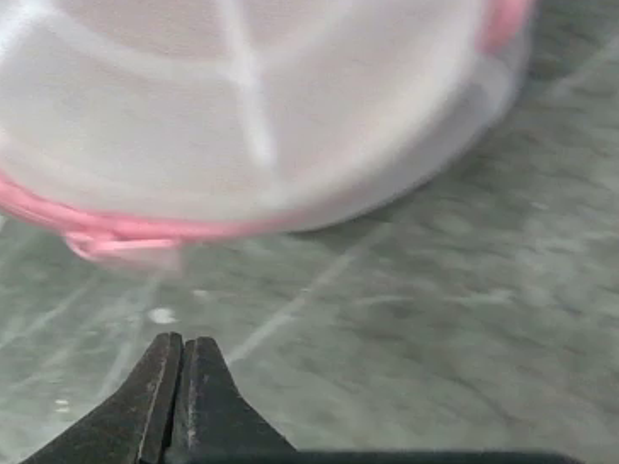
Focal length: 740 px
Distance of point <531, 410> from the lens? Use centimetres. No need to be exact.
22
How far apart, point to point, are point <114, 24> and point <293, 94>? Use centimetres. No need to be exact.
4
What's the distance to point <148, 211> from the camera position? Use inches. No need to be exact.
6
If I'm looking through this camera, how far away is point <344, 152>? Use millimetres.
166
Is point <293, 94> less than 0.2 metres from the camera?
Yes
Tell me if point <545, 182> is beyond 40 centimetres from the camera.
No
